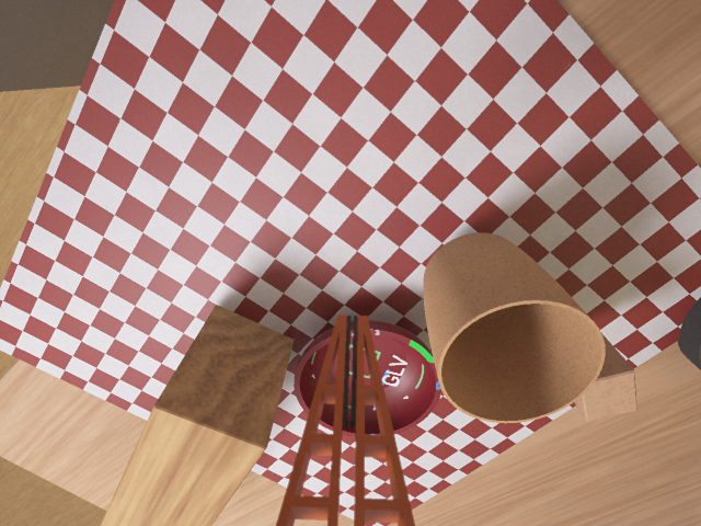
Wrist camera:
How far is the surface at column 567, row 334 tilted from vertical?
Roughly 1°.
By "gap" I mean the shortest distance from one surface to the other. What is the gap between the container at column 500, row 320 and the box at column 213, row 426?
Roughly 93 millimetres.
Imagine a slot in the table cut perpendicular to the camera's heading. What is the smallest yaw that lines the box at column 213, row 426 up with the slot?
Roughly 61°.
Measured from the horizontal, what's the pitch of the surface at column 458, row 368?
Roughly 88°.
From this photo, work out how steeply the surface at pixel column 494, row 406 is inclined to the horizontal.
Roughly 90°.
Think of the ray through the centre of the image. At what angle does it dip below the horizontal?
Roughly 62°.
